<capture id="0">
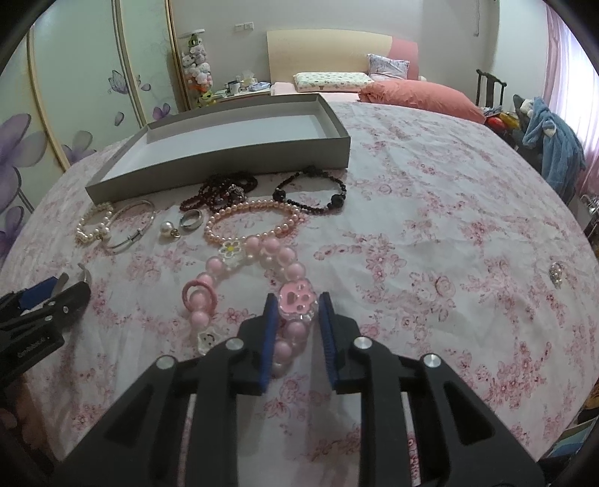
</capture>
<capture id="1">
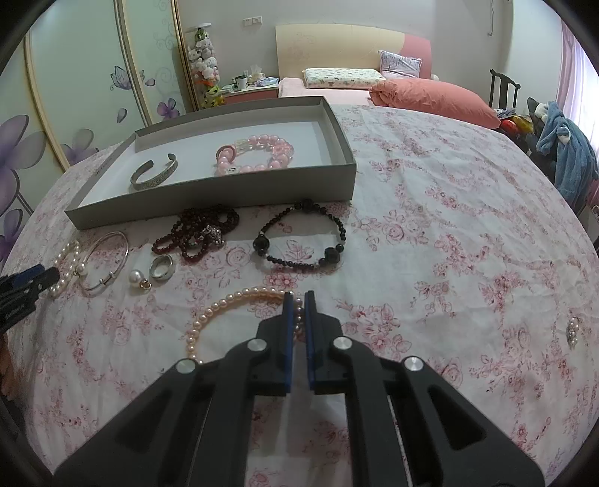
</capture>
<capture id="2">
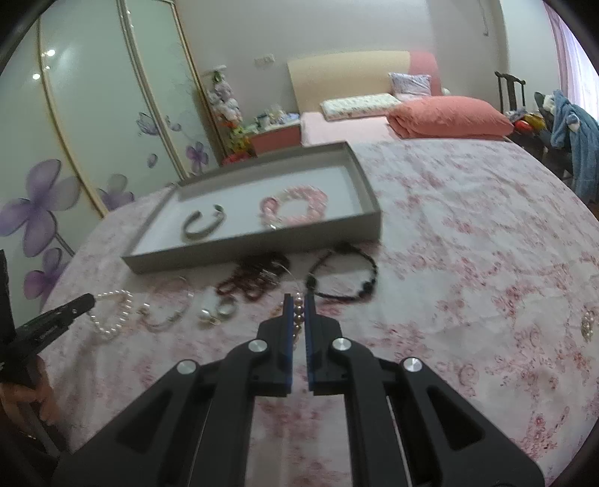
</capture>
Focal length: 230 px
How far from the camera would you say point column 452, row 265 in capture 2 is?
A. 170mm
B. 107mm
A.
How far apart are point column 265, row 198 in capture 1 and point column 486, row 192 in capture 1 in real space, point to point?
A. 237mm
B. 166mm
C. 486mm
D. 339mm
A.
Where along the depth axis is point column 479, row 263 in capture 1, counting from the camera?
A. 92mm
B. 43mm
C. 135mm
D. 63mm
C.
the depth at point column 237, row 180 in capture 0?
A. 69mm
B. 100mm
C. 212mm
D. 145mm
C.
